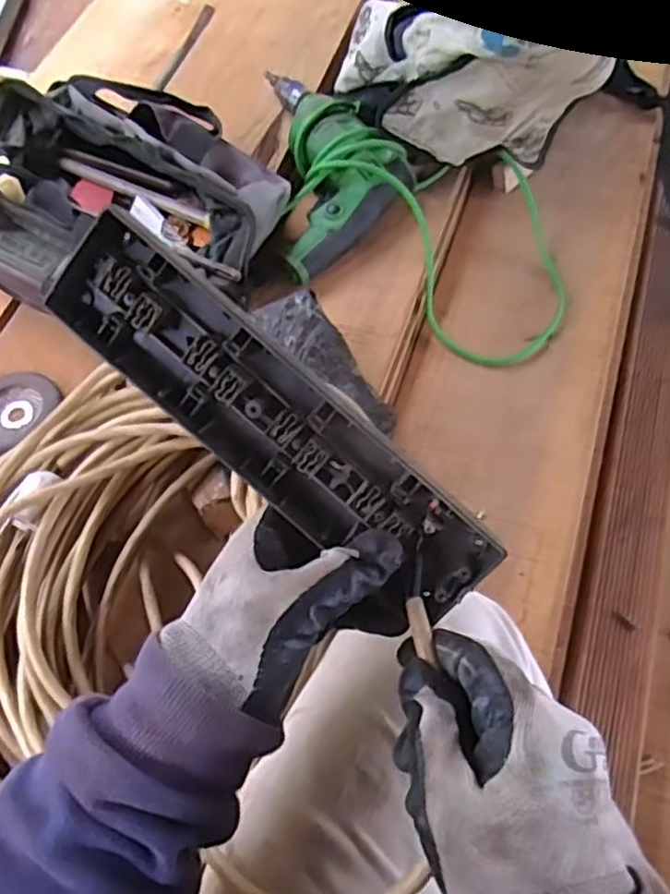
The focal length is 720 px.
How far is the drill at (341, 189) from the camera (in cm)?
78.3
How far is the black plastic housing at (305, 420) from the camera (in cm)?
34.1
